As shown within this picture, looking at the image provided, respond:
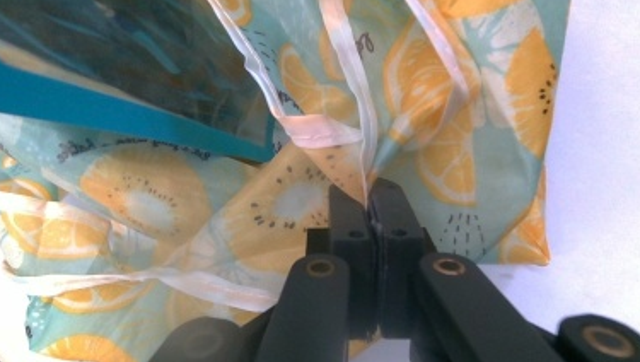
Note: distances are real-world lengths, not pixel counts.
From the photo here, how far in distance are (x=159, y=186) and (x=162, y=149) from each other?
1.5 cm

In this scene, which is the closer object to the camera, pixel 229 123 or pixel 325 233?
pixel 325 233

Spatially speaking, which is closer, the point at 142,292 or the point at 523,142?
the point at 523,142

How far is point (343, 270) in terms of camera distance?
0.071 meters

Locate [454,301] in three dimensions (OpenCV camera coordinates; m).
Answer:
(0.022, 0.020, 0.060)

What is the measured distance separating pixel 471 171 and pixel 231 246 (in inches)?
3.79

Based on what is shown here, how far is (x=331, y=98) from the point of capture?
11.8 centimetres

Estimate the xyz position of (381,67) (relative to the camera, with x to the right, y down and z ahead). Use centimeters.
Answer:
(1.9, -3.5, 11.5)

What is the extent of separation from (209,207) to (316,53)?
0.251ft

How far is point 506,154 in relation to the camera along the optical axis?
0.115 metres

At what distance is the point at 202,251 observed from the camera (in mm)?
153

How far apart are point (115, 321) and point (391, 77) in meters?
0.150

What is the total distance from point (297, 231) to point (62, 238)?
110mm

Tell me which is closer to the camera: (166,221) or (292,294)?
(292,294)

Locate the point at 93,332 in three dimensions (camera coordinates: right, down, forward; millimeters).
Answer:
(-97, 65, 160)

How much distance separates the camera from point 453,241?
131 mm

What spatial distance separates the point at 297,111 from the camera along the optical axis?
0.120 meters

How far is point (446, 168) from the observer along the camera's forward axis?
0.124 meters

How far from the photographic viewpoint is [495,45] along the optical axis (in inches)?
4.09

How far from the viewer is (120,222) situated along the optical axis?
0.520 feet

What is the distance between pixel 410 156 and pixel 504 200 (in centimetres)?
3.4

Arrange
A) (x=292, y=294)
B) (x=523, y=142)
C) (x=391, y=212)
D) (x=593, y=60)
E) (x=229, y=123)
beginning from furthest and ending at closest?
(x=593, y=60), (x=229, y=123), (x=523, y=142), (x=391, y=212), (x=292, y=294)

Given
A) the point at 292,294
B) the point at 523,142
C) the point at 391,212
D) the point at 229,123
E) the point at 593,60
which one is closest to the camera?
the point at 292,294
